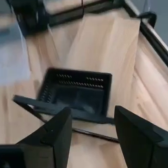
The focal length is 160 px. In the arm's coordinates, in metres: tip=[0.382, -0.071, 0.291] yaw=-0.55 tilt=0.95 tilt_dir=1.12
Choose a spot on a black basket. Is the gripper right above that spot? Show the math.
Black basket: pixel (76, 92)
Where the gripper would land: (102, 163)
Error right in the picture ≈ -0.053 m
Error up in the picture ≈ 0.157 m
Picture right, in the arm's axes = (cos(yaw), sin(yaw)) = (cos(-0.55), sin(-0.55)) = (0.853, -0.523)
Picture up, in the arm's axes = (-sin(yaw), cos(yaw)) = (0.523, 0.853)
Move = error right × picture right + error up × picture up = -0.053 × (0.853, -0.523) + 0.157 × (0.523, 0.853) = (0.037, 0.162) m
New position = tip + move = (0.382, -0.071) + (0.037, 0.162) = (0.419, 0.091) m
Length of the move = √(0.037² + 0.162²) = 0.166 m
Lined up (within 0.02 m)? 0.166 ≥ 0.02, so no
